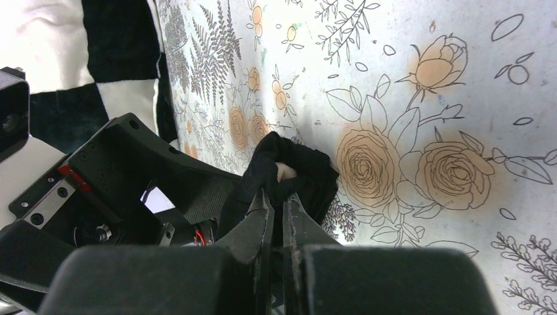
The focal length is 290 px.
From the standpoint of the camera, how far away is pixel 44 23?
362 mm

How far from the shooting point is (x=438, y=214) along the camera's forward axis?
11.0cm

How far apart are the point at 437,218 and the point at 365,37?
81 millimetres

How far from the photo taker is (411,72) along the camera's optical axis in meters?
0.107

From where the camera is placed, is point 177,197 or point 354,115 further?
point 177,197

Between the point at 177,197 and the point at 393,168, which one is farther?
the point at 177,197

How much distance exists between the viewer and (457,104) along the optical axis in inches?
3.77

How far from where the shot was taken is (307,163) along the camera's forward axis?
0.157 m

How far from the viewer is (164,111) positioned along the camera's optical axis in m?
0.457

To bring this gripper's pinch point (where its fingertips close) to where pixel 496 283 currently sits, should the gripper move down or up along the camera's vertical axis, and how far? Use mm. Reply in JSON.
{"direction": "down", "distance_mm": 24}

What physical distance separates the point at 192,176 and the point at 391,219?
14.1 cm

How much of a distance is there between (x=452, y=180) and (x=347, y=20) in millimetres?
82

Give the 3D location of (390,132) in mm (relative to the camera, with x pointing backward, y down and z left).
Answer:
(-121, -12, -47)

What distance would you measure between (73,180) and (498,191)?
0.204 meters

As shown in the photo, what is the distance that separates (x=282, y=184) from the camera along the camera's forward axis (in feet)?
0.481

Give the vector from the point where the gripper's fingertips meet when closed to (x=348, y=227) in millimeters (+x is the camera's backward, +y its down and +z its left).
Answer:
(-7, 18, -38)

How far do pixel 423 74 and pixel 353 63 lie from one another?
0.116 feet

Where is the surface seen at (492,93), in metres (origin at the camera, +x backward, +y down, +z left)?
(-0.087, -0.021, -0.065)

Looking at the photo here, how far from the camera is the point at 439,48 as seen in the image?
0.318 feet

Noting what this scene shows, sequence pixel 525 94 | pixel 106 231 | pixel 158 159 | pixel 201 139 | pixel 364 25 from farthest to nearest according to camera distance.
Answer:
pixel 201 139
pixel 158 159
pixel 106 231
pixel 364 25
pixel 525 94

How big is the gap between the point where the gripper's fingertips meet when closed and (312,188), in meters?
0.018

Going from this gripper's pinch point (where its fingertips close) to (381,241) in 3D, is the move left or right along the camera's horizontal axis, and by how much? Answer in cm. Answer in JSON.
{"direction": "right", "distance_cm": 5.0}

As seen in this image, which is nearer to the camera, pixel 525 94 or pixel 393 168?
pixel 525 94

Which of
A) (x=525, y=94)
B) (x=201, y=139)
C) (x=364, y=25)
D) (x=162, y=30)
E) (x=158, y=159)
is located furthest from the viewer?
(x=162, y=30)

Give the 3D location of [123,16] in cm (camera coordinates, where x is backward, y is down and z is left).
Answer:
(-40.3, -20.8, 22.6)

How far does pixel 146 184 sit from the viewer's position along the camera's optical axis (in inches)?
8.17

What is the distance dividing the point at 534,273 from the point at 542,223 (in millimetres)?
17
